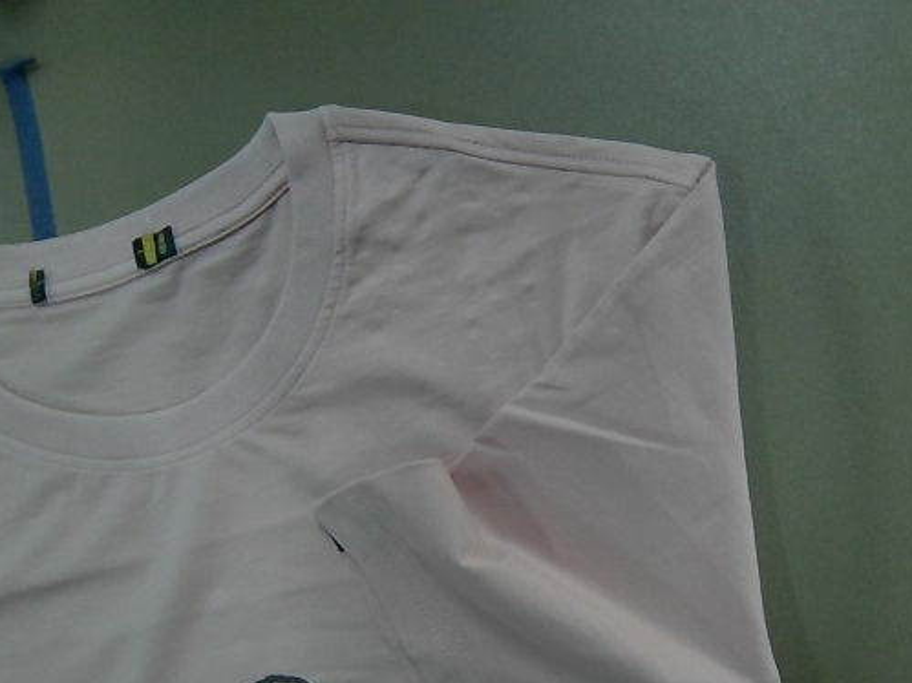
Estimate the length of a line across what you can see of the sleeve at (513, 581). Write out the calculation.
Physical size ≈ 13.0 cm
Edges: (378, 612), (751, 528)
Size in pixels = √((751 − 378)² + (612 − 528)²) = 382 px
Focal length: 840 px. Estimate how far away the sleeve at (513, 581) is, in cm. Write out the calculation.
Distance from the camera = focal length × physical size ÷ size in pixels = 840 × 13.0 ÷ 382 = 28.6 cm
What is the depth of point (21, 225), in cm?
32.5
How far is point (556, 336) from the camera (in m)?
0.286
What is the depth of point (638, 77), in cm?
28.1
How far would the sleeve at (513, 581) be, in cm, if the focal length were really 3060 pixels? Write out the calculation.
Distance from the camera = focal length × physical size ÷ size in pixels = 3060 × 13.0 ÷ 382 = 104.1 cm
